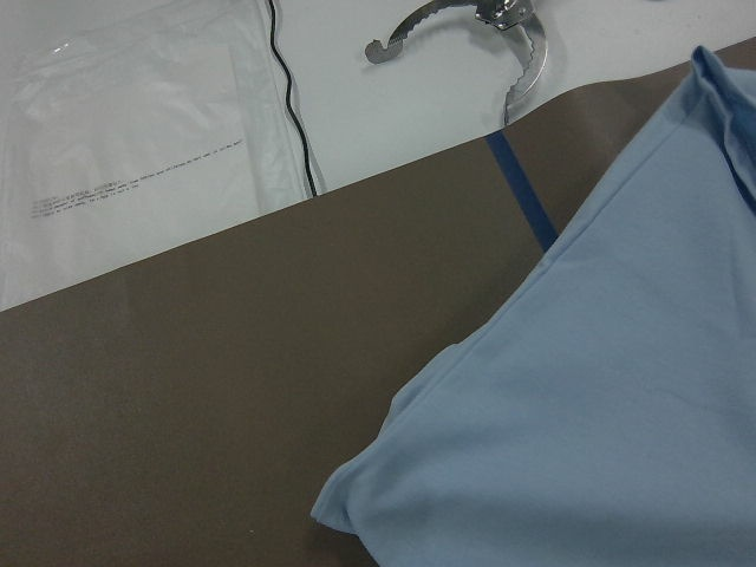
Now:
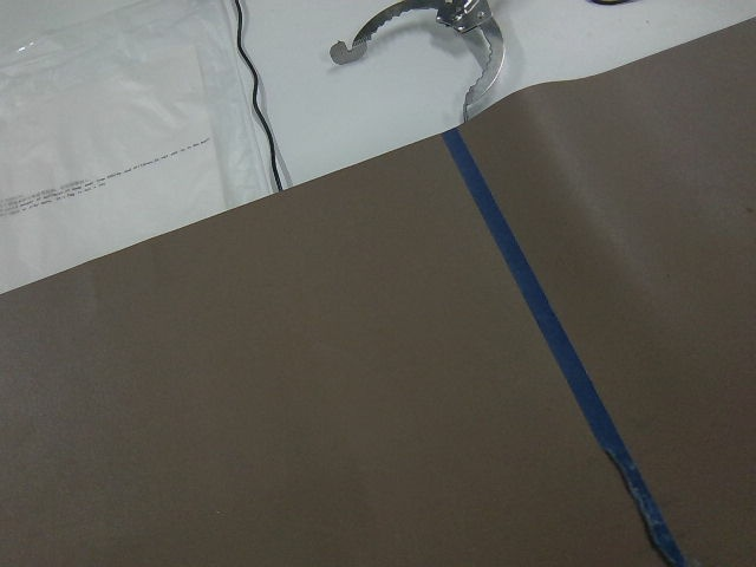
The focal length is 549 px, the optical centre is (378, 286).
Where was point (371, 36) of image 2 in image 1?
[407, 34]
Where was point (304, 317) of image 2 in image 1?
[341, 328]
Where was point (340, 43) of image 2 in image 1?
[376, 41]
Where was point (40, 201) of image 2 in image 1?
[74, 203]
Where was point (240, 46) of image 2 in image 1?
[273, 46]
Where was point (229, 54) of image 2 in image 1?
[263, 54]
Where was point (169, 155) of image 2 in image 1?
[202, 157]
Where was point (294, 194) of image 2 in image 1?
[329, 200]
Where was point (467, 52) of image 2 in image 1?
[507, 50]
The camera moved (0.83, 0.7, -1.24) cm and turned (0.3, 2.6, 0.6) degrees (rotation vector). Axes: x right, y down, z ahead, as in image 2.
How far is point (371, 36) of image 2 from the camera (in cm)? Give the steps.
In image 1: (407, 34)
Lens distortion: small
Without the rotation = (407, 34) rotated by (-0.3, -2.6, -0.6) degrees = (379, 38)
Disparity in x = 379 - 371 = 8 px, too small to triangulate
Depth by eye ≈ 51.8 cm
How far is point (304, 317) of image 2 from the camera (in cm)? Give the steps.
In image 1: (341, 328)
Lens distortion: small
Without the rotation = (341, 328) rotated by (-0.3, -2.6, -0.6) degrees = (316, 332)
Disparity in y = 332 - 317 = 15 px
Pixels from centre = 332 - 286 = 46 px
Depth = (focal length × move down - pixels from centre × move ahead) / disparity = (549 × 0.7 - 46 × (-1.24)) / 15 = (384.3 - (-57.04)) / 15 = 441.34 / 15 = 29.4 cm
